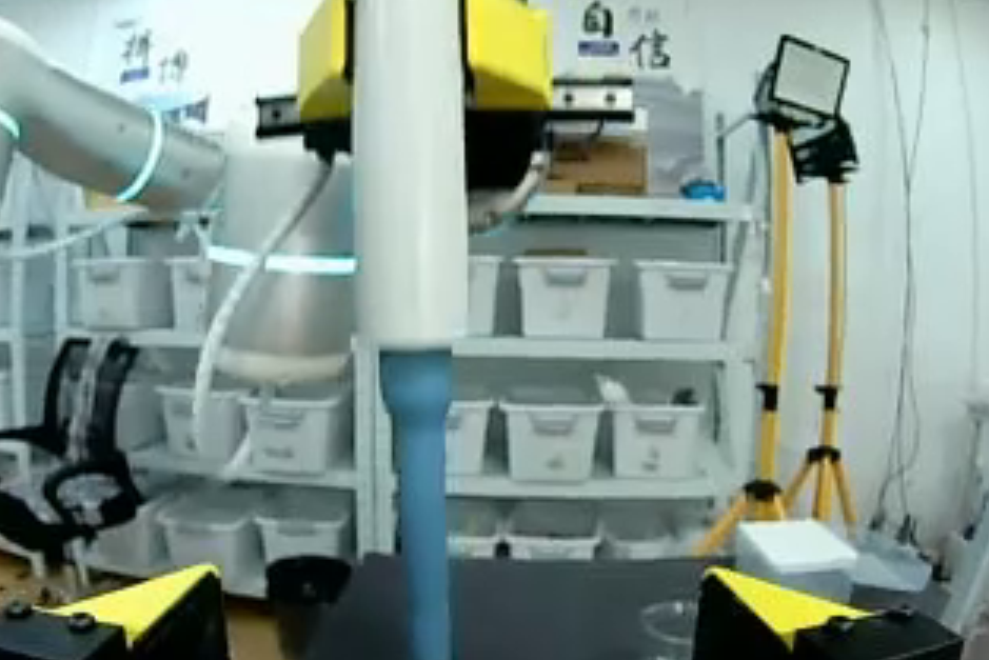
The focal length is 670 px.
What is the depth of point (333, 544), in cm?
204.4
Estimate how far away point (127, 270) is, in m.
1.979
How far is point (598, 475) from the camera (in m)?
1.987
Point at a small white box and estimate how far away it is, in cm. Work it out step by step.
Position in the image: (560, 285)
Opposite edges: (522, 296), (608, 296)
Apparent size = 608 - 522 = 86 px
Real size: about 25.0 cm
Distance = focal length * real size / apparent size = 670 * 25.0 / 86 = 194.8 cm
